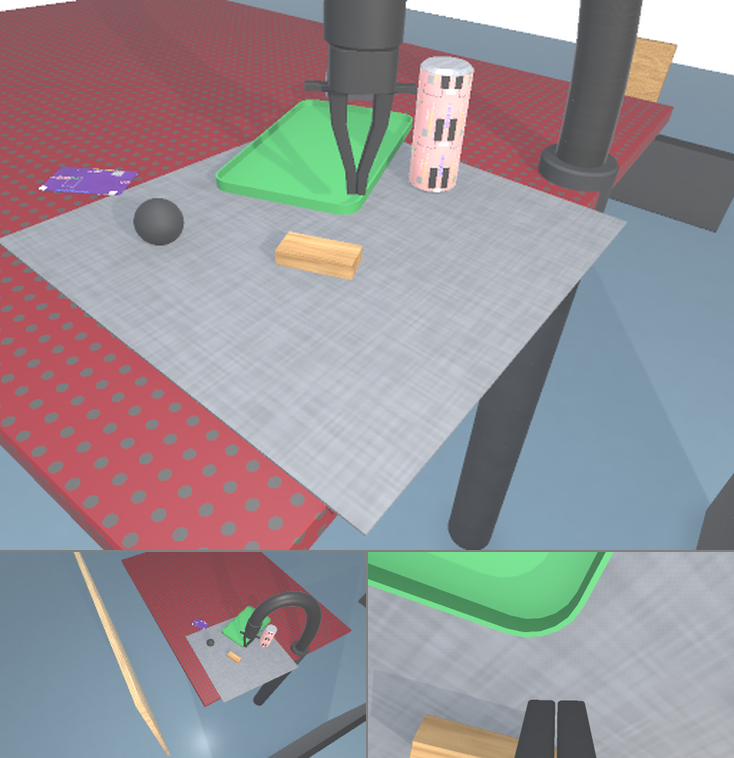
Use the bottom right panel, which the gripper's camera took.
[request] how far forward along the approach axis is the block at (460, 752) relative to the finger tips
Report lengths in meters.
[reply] 0.019 m
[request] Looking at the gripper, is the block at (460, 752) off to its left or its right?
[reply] Left
